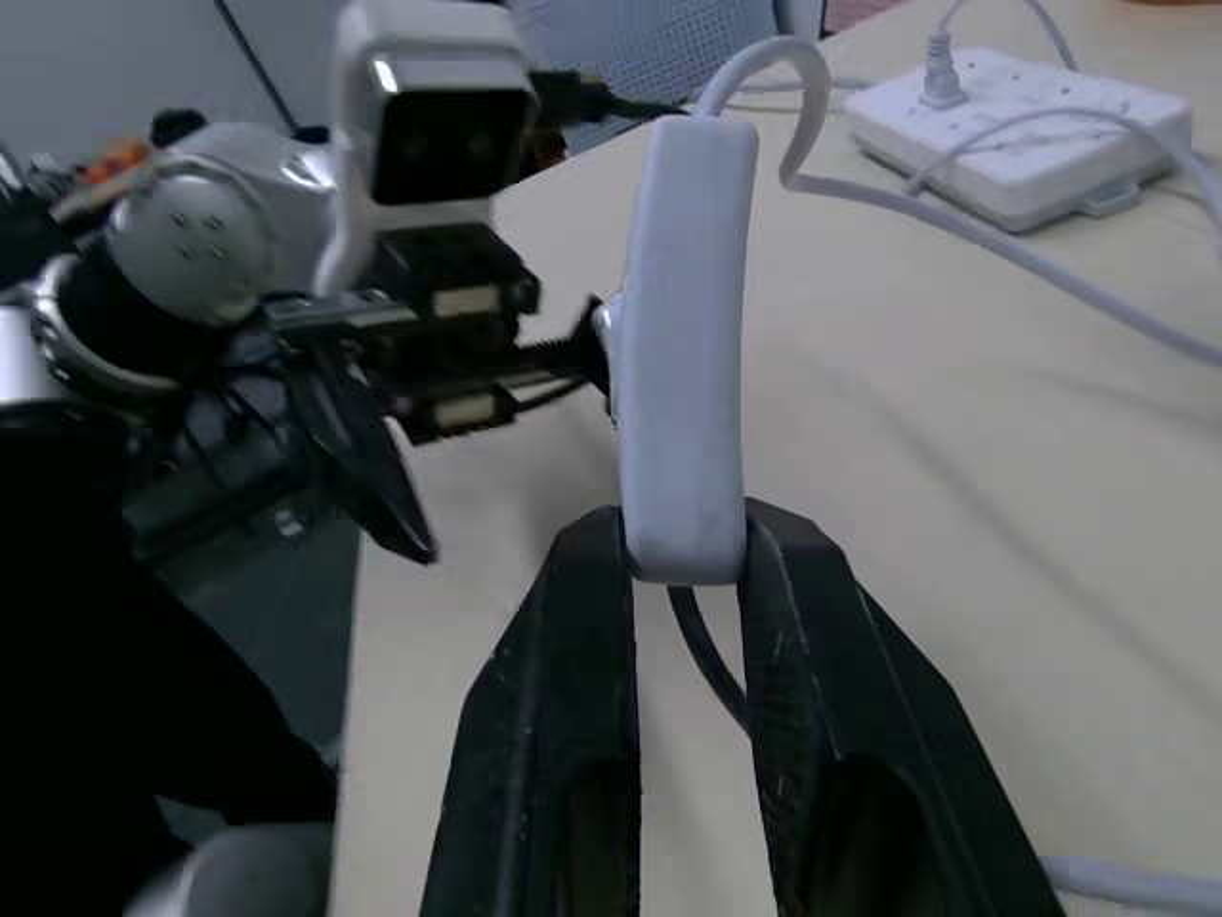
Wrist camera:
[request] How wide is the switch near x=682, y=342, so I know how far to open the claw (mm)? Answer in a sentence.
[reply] To grasp the switch near x=682, y=342, the gripper must open about 16 mm.
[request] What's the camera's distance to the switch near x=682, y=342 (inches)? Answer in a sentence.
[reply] In this image, the depth of the switch near x=682, y=342 is roughly 3.5 in.
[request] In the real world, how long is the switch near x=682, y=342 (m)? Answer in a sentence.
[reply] The maximum extent of the switch near x=682, y=342 is roughly 0.059 m.
